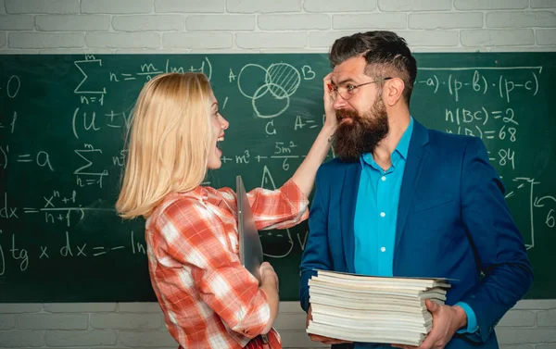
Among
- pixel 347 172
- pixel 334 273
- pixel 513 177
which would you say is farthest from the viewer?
pixel 513 177

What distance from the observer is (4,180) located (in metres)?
3.03

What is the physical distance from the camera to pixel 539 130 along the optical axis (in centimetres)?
300

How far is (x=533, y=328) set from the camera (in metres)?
3.00

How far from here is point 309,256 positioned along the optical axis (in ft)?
5.74

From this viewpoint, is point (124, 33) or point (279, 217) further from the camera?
point (124, 33)

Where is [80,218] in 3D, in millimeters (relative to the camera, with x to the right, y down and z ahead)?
(-1060, 233, 3023)

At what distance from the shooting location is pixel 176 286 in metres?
1.45

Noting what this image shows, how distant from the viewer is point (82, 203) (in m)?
3.03

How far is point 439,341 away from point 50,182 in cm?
236

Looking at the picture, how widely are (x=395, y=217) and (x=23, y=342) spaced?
2360 millimetres

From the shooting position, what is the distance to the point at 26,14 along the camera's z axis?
304 centimetres

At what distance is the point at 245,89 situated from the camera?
3023mm

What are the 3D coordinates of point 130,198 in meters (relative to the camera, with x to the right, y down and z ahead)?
(-0.39, 0.06, 1.51)

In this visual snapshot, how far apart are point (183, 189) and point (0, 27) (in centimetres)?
216

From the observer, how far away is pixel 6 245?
3.03m

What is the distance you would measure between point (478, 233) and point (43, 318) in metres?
2.44

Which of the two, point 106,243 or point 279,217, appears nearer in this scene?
point 279,217

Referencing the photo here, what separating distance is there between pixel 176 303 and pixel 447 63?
2.15 metres

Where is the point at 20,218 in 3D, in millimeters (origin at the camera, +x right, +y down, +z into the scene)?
(-1382, 239, 3031)

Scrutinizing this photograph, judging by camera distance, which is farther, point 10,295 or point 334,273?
point 10,295

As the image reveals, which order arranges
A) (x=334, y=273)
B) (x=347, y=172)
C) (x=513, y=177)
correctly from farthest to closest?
1. (x=513, y=177)
2. (x=347, y=172)
3. (x=334, y=273)

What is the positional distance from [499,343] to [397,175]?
5.91 feet
